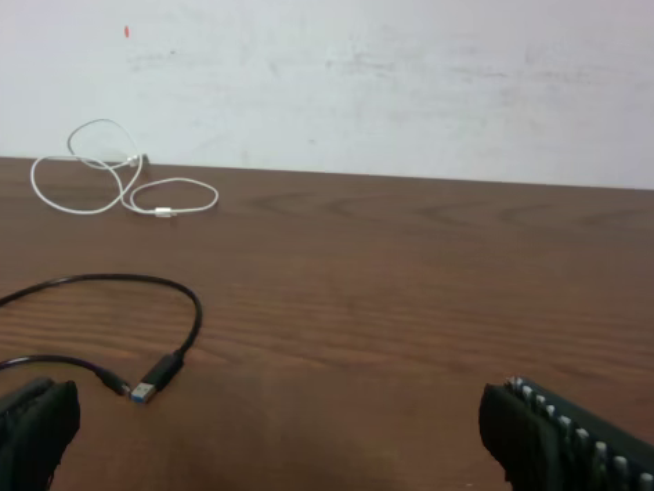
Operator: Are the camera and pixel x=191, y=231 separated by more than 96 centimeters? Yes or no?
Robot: No
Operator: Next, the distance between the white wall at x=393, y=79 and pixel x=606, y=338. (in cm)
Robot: Around 36.0 centimeters
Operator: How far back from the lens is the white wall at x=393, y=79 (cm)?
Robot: Around 56.0 centimeters
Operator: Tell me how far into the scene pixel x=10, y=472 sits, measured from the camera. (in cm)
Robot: Around 6.6 centimeters
